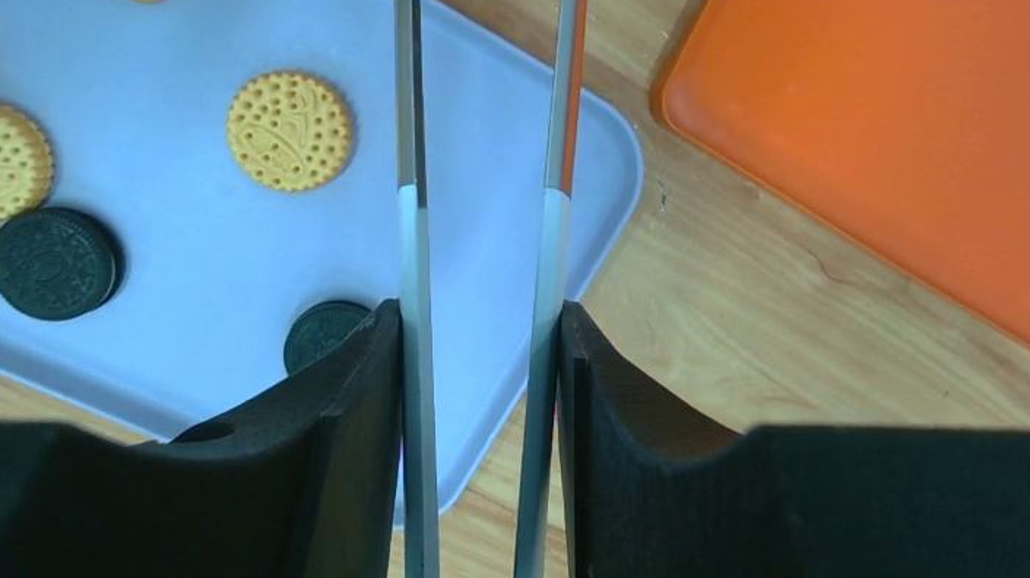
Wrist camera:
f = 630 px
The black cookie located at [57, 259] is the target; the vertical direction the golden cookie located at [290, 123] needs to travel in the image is down.
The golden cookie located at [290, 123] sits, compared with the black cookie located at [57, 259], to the right in the photo.
